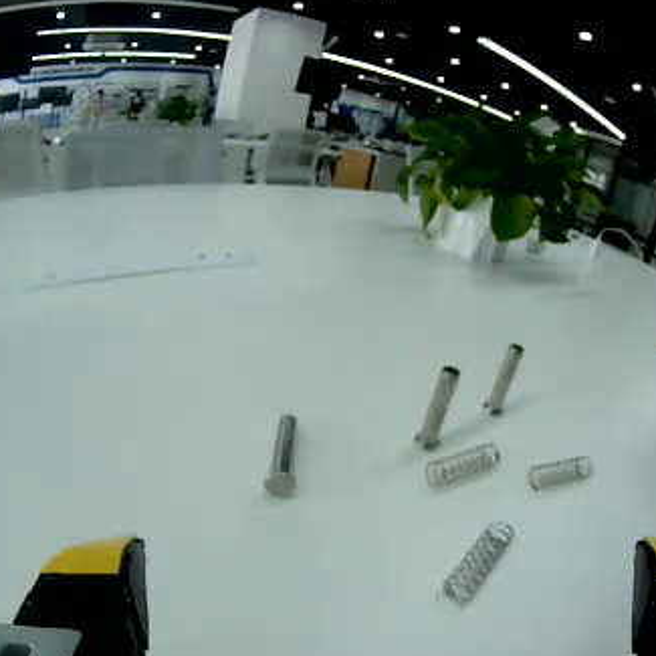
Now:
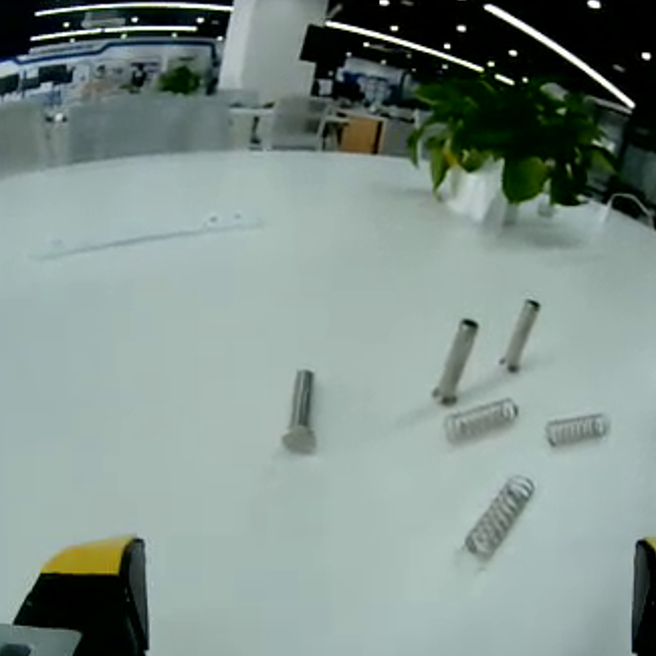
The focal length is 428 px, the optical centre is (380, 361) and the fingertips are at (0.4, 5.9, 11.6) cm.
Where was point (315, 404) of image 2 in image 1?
[297, 449]
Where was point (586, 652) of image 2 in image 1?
out of view
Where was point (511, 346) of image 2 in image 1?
[495, 389]
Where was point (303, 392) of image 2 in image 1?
[286, 438]
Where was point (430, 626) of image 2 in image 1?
out of view
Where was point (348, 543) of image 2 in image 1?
[328, 586]
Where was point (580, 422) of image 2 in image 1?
[563, 466]
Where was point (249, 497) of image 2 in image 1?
[231, 539]
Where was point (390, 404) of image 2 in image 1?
[372, 449]
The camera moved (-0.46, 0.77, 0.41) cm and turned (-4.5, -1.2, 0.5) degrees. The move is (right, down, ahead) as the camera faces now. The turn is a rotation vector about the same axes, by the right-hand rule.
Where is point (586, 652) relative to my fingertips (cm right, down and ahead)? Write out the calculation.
Match in image 1: out of view, so can't triangulate
Depth by eye ≈ 14.3 cm
Right of the camera ≈ 9.3 cm
Down from the camera ≈ 13.1 cm
Offset = (right, down, depth) − fingertips = (9.3, 13.1, 14.3) − (0.4, 5.9, 11.6) = (8.9, 7.2, 2.7) cm
Between the fingers? no
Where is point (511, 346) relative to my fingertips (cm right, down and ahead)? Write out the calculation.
Match in image 1: (495, 389)
Lens distortion: small
With the camera's turn undone = (495, 389) rotated by (4.5, 1.2, -0.5) degrees = (505, 354)
Parallax in y = 354 − 346 = 8 px, too small to triangulate
Depth by eye ≈ 31.8 cm
Right of the camera ≈ 10.0 cm
Down from the camera ≈ -1.2 cm
Offset = (right, down, depth) − fingertips = (10.0, -1.2, 31.8) − (0.4, 5.9, 11.6) = (9.6, -7.1, 20.2) cm
Between the fingers? no
